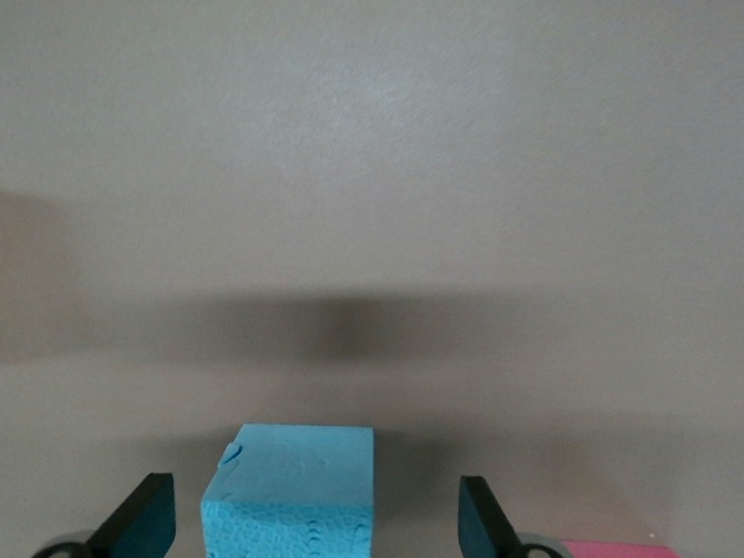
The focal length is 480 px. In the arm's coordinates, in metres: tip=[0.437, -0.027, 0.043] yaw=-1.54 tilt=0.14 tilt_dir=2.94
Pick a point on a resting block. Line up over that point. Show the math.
Resting block: pixel (288, 497)
Going straight down, the gripper lands at: (318, 486)
Offset right in the picture ~ -0.009 m
Offset up in the picture ~ 0.001 m
Picture right, in the arm's axes = (cos(yaw), sin(yaw)) = (cos(-1.54), sin(-1.54)) = (0.031, -1.000)
Picture up, in the arm's axes = (-sin(yaw), cos(yaw)) = (1.000, 0.031)
Move = offset right * picture right + offset up * picture up = -0.009 * (0.031, -1.000) + 0.001 * (1.000, 0.031) = (0.001, 0.009) m
New position = tip + move = (0.437, -0.027) + (0.001, 0.009) = (0.438, -0.018) m
Distance to move = sqrt(0.001**2 + 0.009**2) = 0.009 m
Lined up before the move (within 0.02 m)? 0.009 < 0.02, so yes
